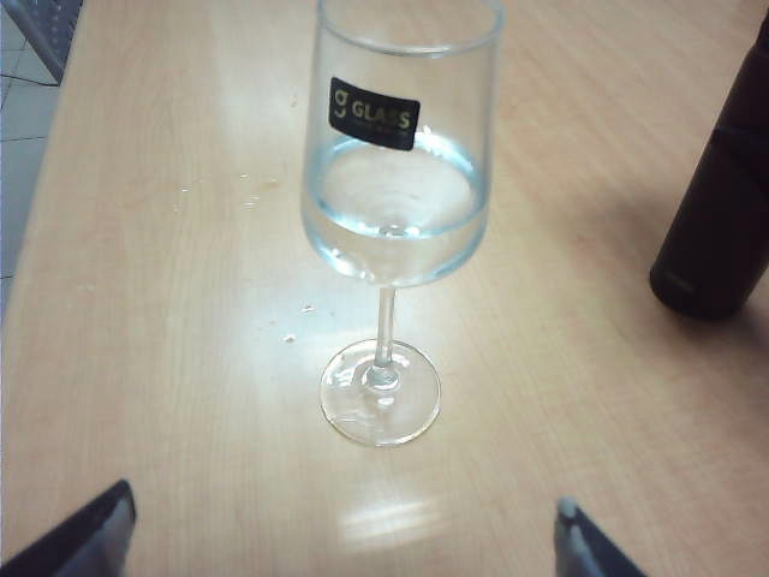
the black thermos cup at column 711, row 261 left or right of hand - right
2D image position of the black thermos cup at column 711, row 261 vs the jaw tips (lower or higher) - higher
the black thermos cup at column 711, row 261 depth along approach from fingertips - 254 millimeters
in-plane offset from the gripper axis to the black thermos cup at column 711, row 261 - 210 millimeters to the right, then 75 millimeters down
